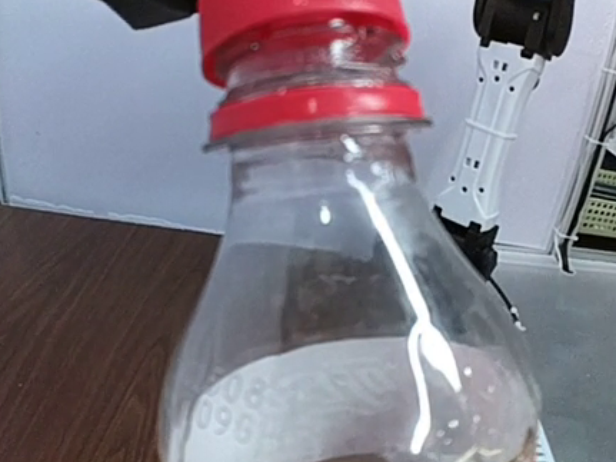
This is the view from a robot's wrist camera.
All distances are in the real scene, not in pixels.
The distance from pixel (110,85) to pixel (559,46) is 62.6 cm.
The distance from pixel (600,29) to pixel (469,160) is 37.1 cm.
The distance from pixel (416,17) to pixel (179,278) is 48.3 cm.
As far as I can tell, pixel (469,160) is 47.0 cm from the camera.
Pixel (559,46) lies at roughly 39.9 cm from the camera.
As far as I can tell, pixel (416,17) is 61.9 cm from the camera.
